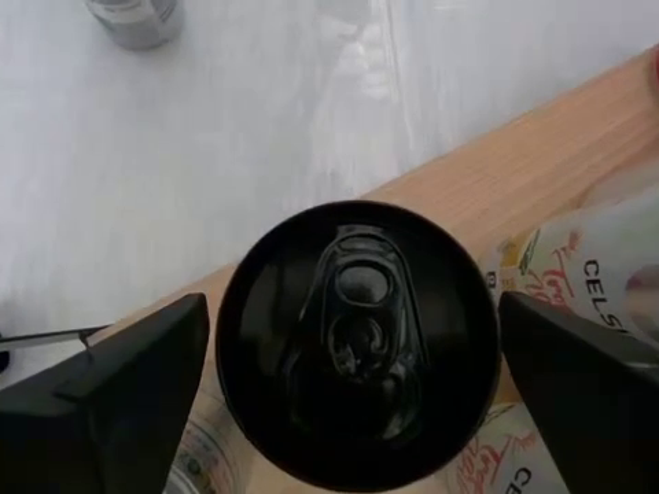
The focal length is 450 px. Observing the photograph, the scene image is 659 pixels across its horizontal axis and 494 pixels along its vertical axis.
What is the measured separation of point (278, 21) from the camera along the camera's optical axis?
307 mm

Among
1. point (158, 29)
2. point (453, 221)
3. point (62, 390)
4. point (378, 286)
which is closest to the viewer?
point (62, 390)

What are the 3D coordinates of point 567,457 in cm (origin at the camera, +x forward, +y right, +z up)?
(8.4, 4.4, -3.9)

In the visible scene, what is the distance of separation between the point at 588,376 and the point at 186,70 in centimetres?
29.9

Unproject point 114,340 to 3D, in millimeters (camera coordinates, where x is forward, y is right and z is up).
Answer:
(78, -39, -17)

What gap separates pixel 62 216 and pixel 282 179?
14.5 centimetres

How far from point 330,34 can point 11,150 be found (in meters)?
0.23

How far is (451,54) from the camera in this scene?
0.31 metres

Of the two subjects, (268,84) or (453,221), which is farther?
(268,84)

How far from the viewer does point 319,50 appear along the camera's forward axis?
1.003 ft

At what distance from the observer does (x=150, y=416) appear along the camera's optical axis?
0.251 feet

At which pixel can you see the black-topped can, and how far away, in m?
(353,342), 0.096 m

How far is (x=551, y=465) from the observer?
141 mm

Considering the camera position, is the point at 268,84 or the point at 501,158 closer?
the point at 501,158

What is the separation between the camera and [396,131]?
0.988 ft

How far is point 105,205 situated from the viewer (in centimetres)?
28.2

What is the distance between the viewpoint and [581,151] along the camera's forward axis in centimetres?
26.1

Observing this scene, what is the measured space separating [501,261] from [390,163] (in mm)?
108
